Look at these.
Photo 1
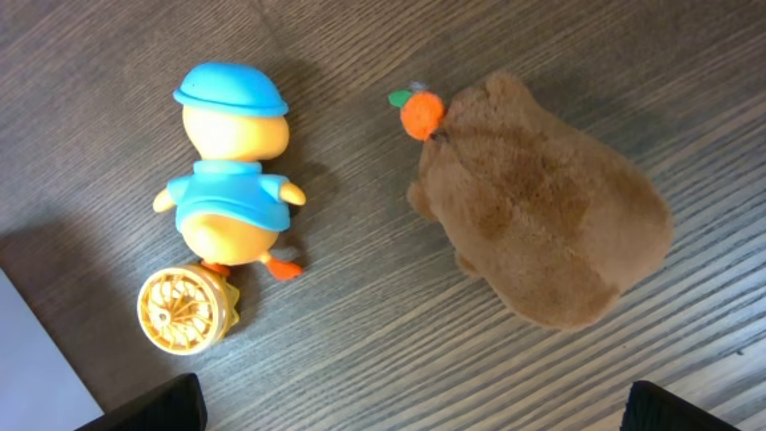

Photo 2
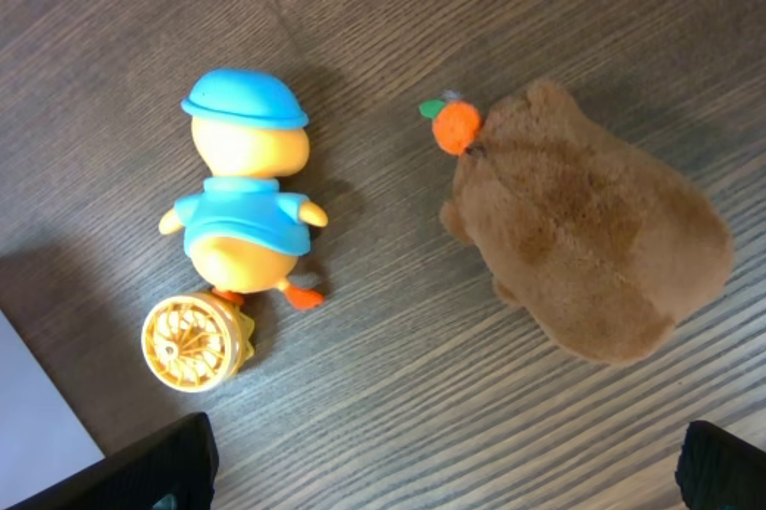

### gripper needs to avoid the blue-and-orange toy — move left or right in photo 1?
right

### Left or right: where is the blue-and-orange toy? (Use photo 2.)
left

